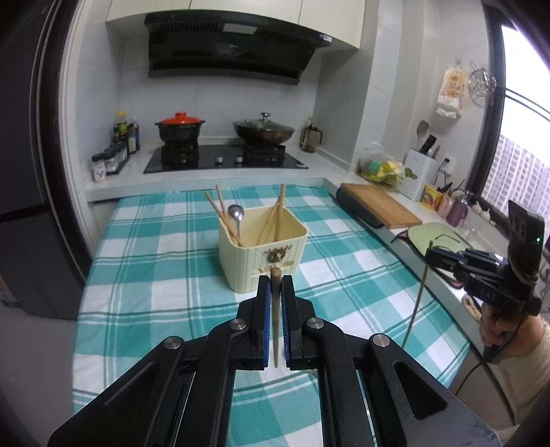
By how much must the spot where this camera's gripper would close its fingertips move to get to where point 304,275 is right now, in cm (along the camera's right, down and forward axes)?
(7.3, 7.8, 35.5)

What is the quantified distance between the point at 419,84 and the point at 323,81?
0.629 meters

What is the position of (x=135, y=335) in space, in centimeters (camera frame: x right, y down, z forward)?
(-24.6, 19.3, 28.5)

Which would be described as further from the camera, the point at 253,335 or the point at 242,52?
the point at 242,52

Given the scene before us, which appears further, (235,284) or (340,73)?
(340,73)

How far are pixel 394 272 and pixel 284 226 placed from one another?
0.351 meters

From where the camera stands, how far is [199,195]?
72.3cm

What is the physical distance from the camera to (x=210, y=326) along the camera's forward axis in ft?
1.122

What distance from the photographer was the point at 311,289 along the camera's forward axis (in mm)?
452

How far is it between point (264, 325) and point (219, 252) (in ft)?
1.314

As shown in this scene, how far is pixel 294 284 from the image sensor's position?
461mm

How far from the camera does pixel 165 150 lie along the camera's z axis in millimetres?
825

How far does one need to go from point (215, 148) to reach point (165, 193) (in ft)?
1.652

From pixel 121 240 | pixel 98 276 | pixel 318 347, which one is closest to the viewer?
pixel 318 347

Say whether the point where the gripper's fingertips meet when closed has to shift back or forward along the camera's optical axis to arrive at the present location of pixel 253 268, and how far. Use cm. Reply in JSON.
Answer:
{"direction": "forward", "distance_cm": 25.6}

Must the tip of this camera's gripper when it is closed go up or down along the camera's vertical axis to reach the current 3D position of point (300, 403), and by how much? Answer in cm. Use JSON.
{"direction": "down", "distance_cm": 23.6}

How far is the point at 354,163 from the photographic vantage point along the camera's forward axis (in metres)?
1.045

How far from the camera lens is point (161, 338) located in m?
0.297

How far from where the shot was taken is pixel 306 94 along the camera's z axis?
1191 mm

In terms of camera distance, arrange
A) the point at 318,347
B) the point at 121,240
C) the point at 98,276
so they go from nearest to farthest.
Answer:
the point at 318,347 → the point at 98,276 → the point at 121,240

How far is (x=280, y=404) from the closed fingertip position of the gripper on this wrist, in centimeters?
25.7

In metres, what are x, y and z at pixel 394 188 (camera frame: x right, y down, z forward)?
(0.612, -0.198, 0.931)

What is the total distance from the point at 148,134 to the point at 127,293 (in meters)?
1.034

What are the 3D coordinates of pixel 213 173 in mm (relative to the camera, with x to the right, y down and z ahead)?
(-227, -207, 776)

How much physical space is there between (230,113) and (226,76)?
235 millimetres

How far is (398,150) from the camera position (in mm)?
922

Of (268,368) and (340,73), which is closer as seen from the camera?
(268,368)
